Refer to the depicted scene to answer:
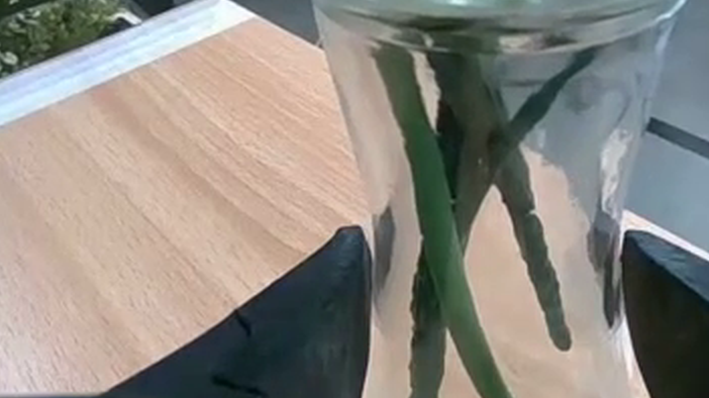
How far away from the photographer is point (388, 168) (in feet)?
0.272

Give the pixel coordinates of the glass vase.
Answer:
(493, 142)

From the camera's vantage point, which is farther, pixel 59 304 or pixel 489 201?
pixel 59 304

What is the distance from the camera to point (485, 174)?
77mm

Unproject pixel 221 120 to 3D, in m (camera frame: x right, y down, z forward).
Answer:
(-0.059, -0.036, 0.306)

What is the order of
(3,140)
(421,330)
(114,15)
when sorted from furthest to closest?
(114,15) → (3,140) → (421,330)

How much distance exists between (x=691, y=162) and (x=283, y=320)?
1.842 m

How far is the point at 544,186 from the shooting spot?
79 mm

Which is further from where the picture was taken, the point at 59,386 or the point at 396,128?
the point at 59,386

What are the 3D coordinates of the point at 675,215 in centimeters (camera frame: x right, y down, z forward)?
(79.8, 4.3, 154.2)

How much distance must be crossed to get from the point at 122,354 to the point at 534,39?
184 mm

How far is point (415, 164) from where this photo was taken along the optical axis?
0.260 ft

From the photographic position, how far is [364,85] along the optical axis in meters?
0.077

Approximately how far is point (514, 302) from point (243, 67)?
27.4cm

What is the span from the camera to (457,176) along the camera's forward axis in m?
0.078

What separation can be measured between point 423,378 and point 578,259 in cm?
2.9

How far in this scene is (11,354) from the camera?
22.2cm

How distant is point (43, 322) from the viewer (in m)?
0.230
